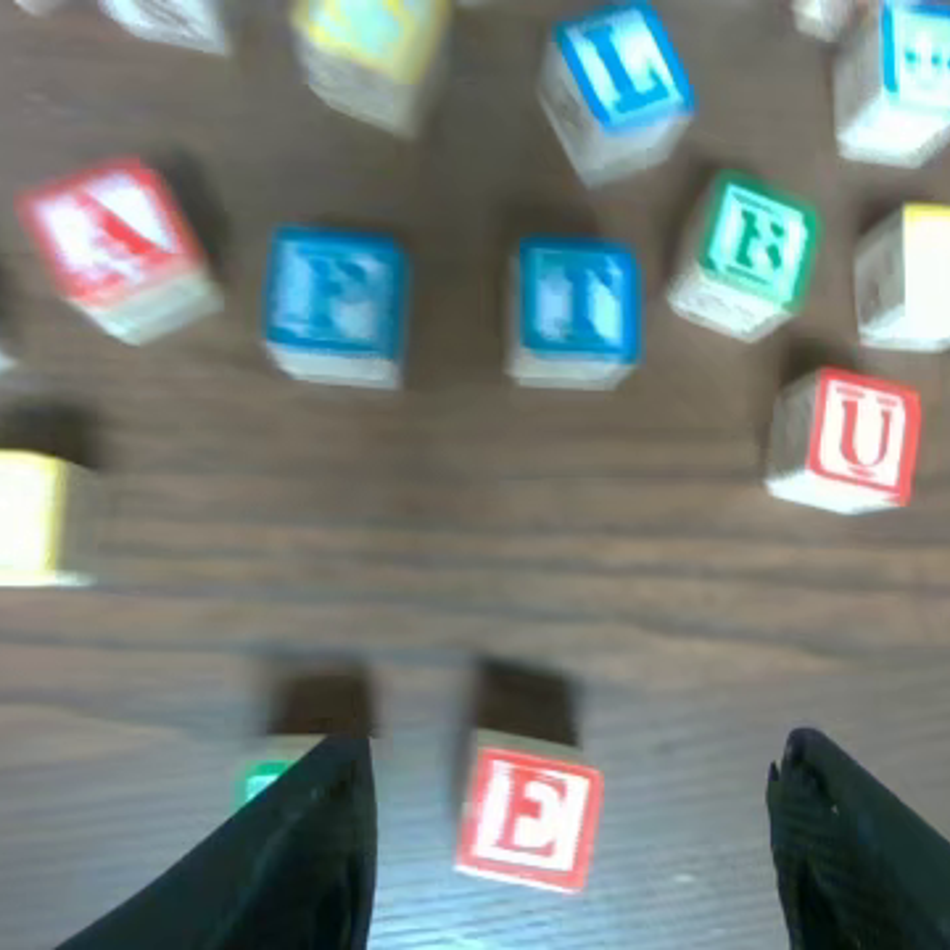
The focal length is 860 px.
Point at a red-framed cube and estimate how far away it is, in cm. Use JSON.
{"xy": [106, 225], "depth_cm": 20.3}
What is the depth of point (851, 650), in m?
0.256
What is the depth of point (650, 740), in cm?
24.2
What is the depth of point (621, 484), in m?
0.249
